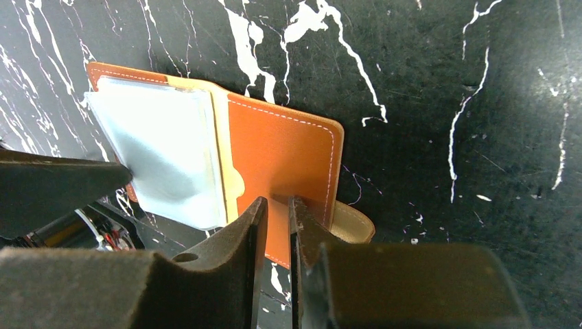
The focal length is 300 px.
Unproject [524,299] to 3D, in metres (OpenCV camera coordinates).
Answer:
(0.090, 0.051, 0.113)

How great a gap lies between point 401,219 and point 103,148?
0.27m

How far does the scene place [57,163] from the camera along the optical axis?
156 mm

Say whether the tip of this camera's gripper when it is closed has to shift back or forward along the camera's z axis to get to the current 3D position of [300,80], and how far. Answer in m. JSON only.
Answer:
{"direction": "back", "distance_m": 0.027}

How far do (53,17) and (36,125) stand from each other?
8.20 inches

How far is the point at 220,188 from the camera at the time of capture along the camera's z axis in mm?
180

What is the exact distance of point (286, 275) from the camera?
0.657 ft

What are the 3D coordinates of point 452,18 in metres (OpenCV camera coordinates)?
(0.046, -0.043, 0.085)

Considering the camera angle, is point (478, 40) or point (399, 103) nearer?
point (478, 40)

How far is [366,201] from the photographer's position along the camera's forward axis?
133mm

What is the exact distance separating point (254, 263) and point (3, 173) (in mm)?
138

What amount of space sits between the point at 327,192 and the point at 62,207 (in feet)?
0.51

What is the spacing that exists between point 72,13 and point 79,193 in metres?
0.12

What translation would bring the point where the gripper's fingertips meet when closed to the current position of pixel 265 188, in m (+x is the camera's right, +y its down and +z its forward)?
(-0.006, -0.007, 0.010)

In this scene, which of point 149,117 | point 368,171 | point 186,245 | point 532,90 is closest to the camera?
point 532,90

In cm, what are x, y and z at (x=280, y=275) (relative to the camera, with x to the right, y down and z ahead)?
(-0.8, 7.4, 20.5)

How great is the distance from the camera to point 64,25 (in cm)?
20.5

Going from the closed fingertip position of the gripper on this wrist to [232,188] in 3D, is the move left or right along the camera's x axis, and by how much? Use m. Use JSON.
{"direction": "left", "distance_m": 0.027}

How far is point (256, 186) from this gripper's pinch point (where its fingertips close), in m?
0.02

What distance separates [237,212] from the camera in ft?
0.61

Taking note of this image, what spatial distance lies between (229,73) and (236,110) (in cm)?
1.8

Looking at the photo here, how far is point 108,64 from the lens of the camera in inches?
7.73

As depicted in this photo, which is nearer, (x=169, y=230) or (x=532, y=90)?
(x=532, y=90)

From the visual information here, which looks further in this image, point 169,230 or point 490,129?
point 169,230

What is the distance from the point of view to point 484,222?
108 mm

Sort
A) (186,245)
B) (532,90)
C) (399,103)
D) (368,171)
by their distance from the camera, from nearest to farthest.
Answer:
(532,90), (399,103), (368,171), (186,245)

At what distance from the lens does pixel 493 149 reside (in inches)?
3.73
